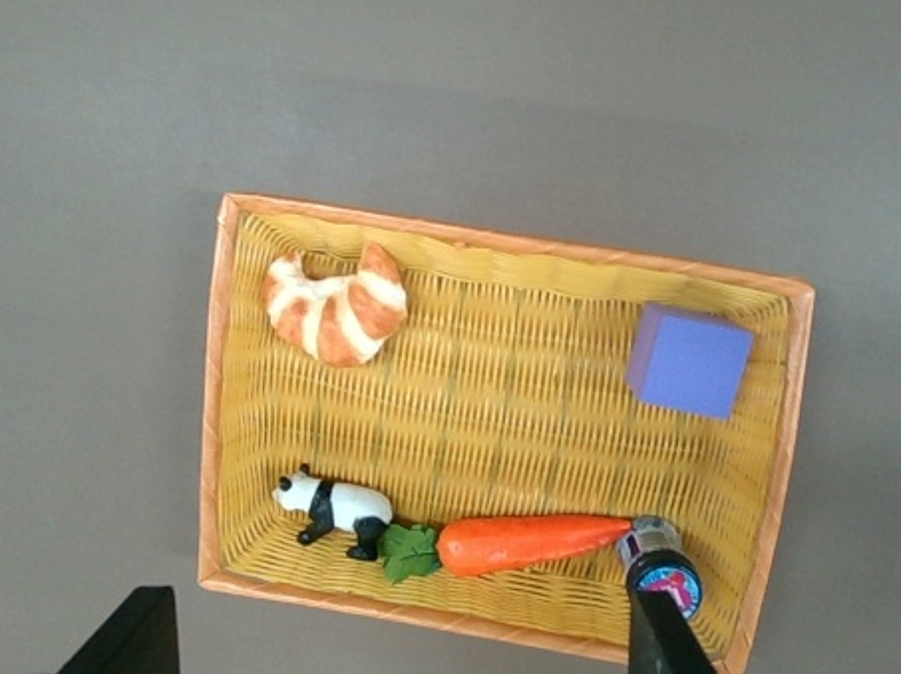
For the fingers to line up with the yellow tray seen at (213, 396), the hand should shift 15cm to the left.
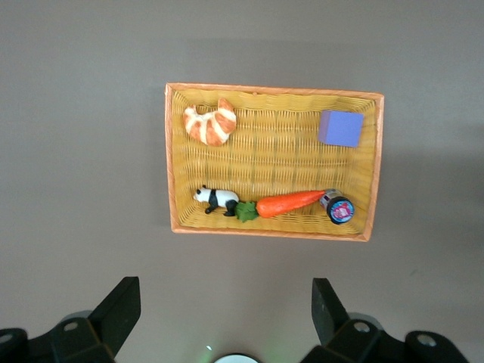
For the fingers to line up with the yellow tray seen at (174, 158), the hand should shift 13cm to the left.
